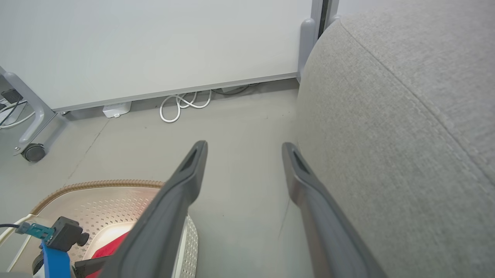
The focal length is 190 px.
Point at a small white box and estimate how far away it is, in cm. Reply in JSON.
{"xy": [115, 110], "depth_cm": 71.5}
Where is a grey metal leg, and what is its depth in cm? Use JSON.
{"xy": [38, 115], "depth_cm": 65.0}
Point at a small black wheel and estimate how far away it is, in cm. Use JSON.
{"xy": [33, 153], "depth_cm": 59.8}
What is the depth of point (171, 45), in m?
0.545
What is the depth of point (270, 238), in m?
0.387
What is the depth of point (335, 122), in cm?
20.4
